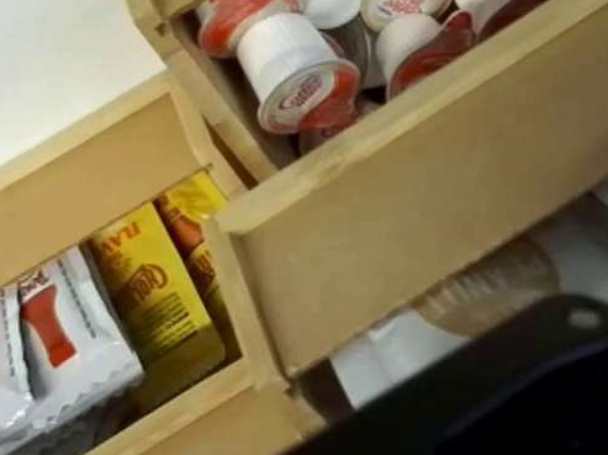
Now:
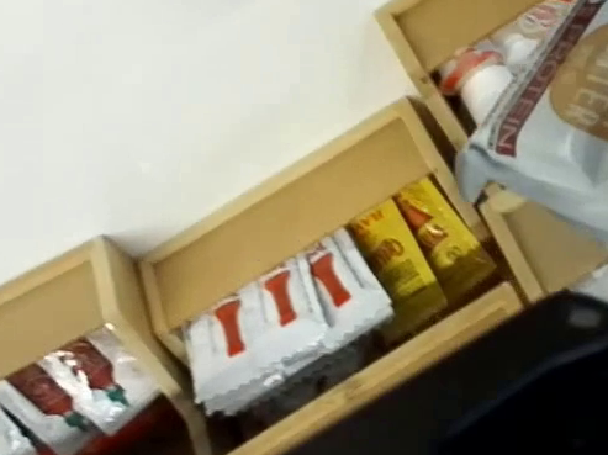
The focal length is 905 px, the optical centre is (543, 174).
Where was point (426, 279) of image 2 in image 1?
[197, 321]
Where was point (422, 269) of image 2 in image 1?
[192, 307]
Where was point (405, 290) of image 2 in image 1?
[168, 337]
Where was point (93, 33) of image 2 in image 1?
out of view
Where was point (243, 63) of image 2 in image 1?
out of view
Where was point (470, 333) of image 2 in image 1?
[226, 413]
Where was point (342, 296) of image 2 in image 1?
[62, 351]
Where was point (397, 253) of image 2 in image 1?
[159, 284]
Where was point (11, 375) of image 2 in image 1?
out of view
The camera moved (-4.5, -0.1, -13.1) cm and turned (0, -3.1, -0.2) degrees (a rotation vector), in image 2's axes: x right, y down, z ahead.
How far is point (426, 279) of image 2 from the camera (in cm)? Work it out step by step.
In image 1: (197, 321)
Lens distortion: small
Without the rotation = (197, 321) rotated by (0, 3.1, 0.2) degrees = (252, 317)
Shift in x = 252 - 426 = -174 px
Pixels from centre = 252 - 543 = -291 px
Depth = (focal length * move right - pixels from centre * move ahead) / shift = (905 * (-4.5) - (-291) * (-13.1)) / (-174) = (-4072.5 - 3812.1) / (-174) = -7884.6 / (-174) = 45.3 cm
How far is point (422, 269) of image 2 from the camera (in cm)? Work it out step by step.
In image 1: (192, 307)
Lens distortion: small
Without the rotation = (192, 307) rotated by (0, 3.1, 0.2) degrees = (247, 303)
Shift in x = 247 - 422 = -175 px
Pixels from centre = 247 - 543 = -296 px
Depth = (focal length * move right - pixels from centre * move ahead) / shift = (905 * (-4.5) - (-296) * (-13.1)) / (-175) = (-4072.5 - 3877.6) / (-175) = -7950.1 / (-175) = 45.4 cm
